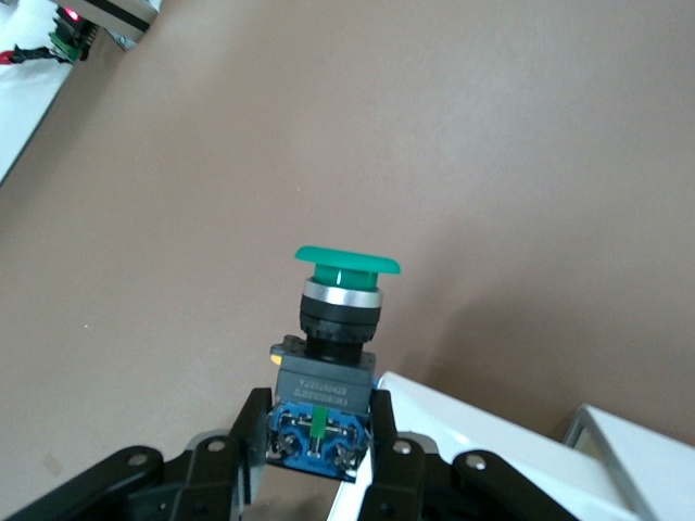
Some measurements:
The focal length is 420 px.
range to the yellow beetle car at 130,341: Not visible
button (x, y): 337,315
